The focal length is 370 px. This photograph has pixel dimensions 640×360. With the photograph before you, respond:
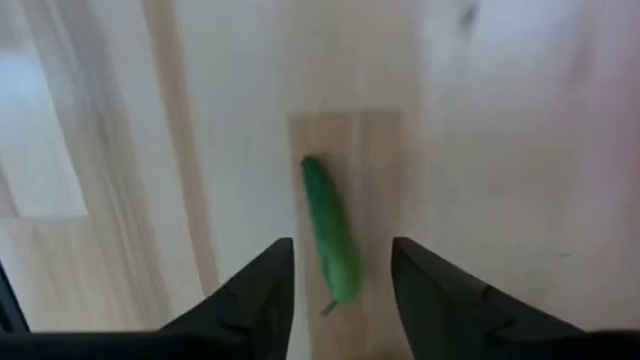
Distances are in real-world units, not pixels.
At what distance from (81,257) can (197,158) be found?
7.6 centimetres

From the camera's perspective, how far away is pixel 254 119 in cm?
12.7

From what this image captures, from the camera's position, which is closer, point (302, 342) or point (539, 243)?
point (539, 243)

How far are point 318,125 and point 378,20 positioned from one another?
37mm

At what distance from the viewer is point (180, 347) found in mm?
34

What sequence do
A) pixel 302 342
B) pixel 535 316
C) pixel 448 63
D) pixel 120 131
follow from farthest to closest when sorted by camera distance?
pixel 302 342, pixel 120 131, pixel 448 63, pixel 535 316

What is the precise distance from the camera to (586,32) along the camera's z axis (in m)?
0.107

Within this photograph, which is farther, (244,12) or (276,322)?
(244,12)

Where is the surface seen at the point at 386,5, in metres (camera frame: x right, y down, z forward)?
(0.019, -0.051, 0.111)

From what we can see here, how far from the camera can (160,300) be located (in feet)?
0.524

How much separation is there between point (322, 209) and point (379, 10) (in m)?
0.065

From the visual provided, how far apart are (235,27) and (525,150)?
99mm

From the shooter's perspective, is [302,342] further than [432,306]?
Yes

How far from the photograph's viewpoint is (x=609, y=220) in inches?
4.83

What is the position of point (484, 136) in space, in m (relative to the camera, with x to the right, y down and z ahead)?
(0.051, -0.014, 0.119)

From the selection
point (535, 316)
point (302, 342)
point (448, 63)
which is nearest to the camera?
point (535, 316)

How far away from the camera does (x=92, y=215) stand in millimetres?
150

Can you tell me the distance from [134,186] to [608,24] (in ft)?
0.531

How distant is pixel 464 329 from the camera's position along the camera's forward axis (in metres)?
0.065

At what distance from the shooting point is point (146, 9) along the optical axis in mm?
120

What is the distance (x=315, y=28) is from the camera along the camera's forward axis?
0.379 feet

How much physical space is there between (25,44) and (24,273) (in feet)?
0.337

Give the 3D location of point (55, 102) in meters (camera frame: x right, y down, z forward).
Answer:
(-0.097, -0.028, 0.135)
